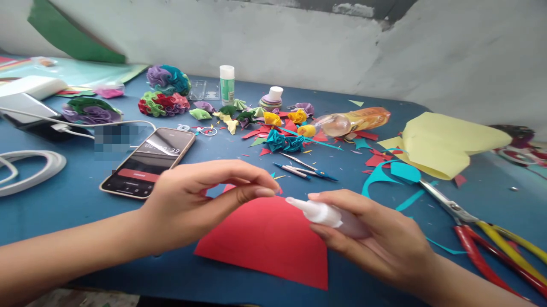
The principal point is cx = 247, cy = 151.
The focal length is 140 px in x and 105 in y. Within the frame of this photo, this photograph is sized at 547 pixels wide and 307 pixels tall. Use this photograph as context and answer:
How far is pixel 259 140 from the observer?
27.6 cm

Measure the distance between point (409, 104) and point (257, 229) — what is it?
0.667 metres

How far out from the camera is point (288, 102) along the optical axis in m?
0.387

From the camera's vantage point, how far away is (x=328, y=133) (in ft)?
0.994

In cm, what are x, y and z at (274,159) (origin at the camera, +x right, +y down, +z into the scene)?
(5.0, 1.9, 24.8)

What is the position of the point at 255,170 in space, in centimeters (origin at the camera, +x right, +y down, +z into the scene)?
(0.6, 1.6, 9.3)

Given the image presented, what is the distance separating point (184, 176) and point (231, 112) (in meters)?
0.259

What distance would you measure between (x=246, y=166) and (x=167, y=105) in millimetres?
298

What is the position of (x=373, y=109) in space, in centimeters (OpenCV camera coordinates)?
(26.5, -11.9, 28.2)

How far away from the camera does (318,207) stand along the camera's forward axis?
0.110 metres

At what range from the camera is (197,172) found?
0.085 meters

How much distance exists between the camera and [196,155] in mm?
242

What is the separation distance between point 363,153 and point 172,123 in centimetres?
40.8

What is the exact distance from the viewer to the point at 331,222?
10.6 cm

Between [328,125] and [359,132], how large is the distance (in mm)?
69

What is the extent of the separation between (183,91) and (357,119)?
14.96 inches

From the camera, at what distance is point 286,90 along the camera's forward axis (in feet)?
1.427

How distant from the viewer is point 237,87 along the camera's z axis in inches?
16.77
